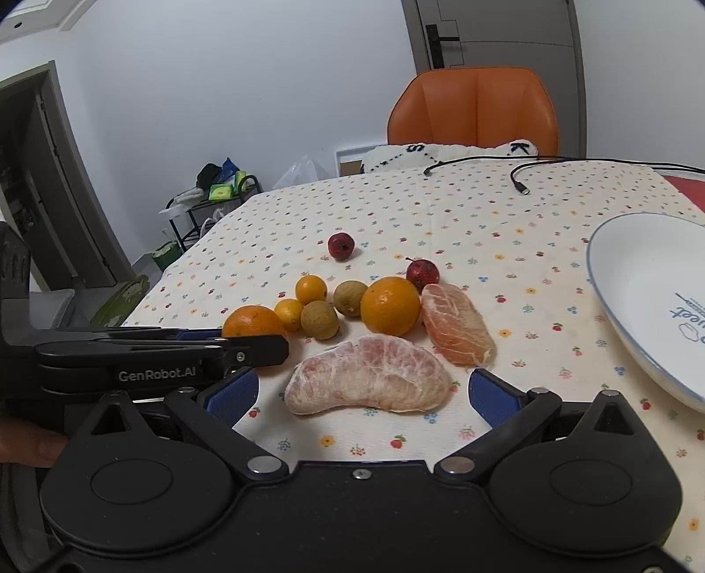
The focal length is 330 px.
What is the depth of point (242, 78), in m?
1.468
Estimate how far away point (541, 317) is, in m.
0.197
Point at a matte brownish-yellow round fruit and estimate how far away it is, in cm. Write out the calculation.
Location: (319, 319)
Edges: (310, 302), (328, 338)
Span in pixels = sqrt((328 - 310)^2 + (338 - 302)^2) = 40 px
Real span: about 2.7 cm
Distance from the camera = focal length * real span / span in pixels = 330 * 2.7 / 40 = 22.3 cm
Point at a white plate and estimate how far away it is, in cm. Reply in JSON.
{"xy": [644, 259], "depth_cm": 19.0}
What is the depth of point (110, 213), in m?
2.034
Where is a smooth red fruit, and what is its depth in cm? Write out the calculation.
Location: (341, 245)
Edges: (331, 236), (350, 255)
Span in pixels = sqrt((350 - 331)^2 + (255 - 236)^2) = 27 px
Real span: about 2.5 cm
Distance from the camera = focal length * real span / span in pixels = 330 * 2.5 / 27 = 30.6 cm
